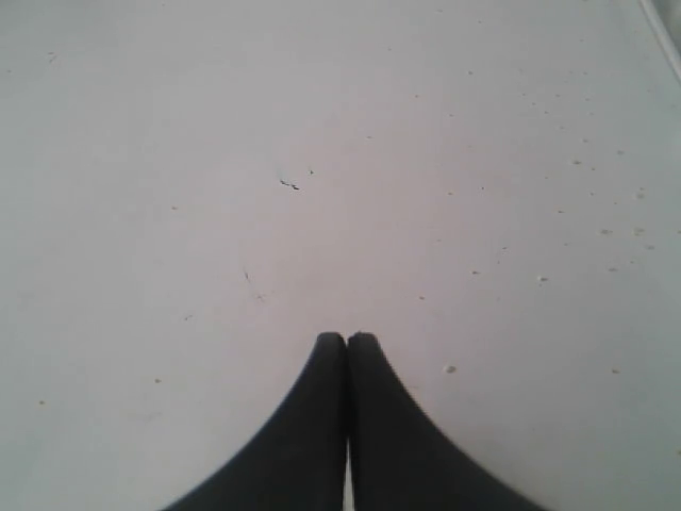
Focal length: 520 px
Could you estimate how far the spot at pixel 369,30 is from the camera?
The spot at pixel 369,30 sits about 43.1cm away.
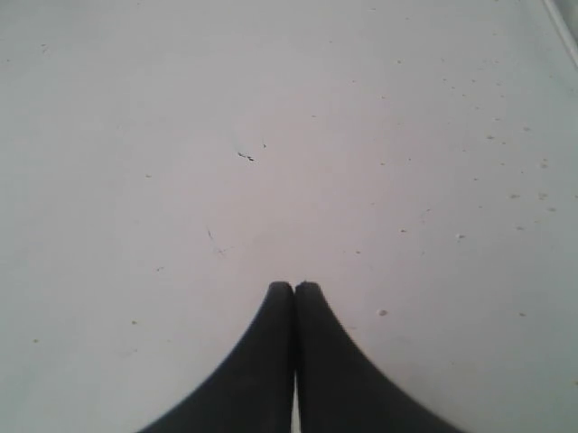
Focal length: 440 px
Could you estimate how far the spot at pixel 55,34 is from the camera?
The spot at pixel 55,34 sits about 44.5cm away.
